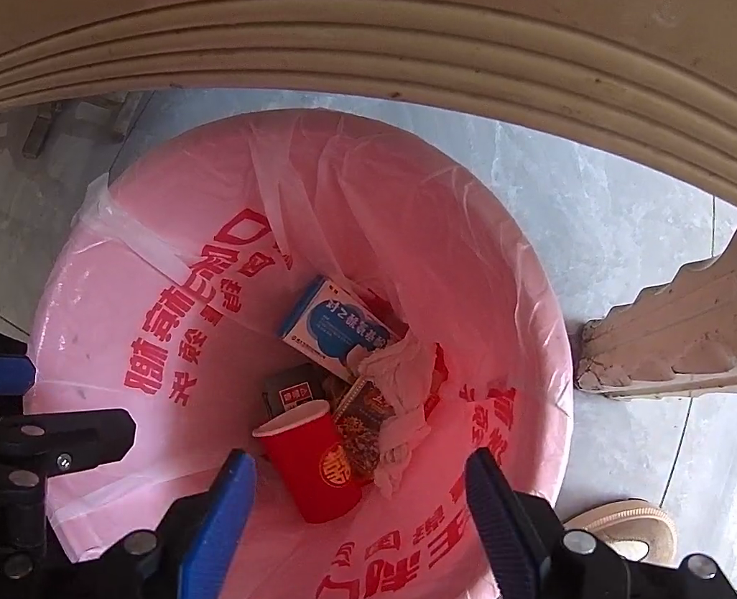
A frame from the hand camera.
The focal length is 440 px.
front-most of the red paper cup near (317, 464), pixel (468, 435)	pixel (468, 435)
camera depth of the shoe near (630, 524) (inches)	12
the crumpled white tissue near (401, 392) camera distance (inches)	14
camera depth of the pink bag near (91, 320) (inches)	8
Distance (the red paper cup near (317, 464), the pink bag near (91, 320)) (inches)	8
pixel (478, 518) camera depth (inches)	4
pixel (653, 452) depth beyond pixel (270, 257) (inches)	3
